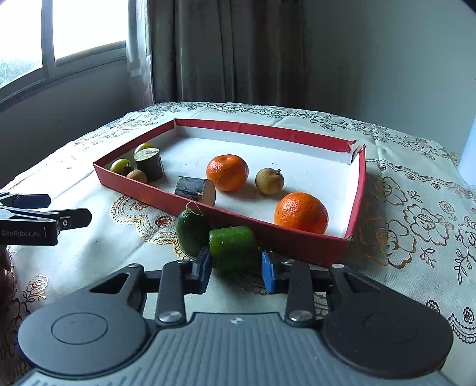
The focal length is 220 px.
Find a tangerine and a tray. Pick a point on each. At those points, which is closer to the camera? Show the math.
Tangerine: pixel (227, 170), depth ≈ 22.5 cm
Tray: pixel (324, 166), depth ≈ 27.6 cm
Depths: 22.5 < 27.6
Answer: tangerine
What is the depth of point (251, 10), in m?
0.711
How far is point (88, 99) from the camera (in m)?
0.700
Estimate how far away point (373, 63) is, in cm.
73.7
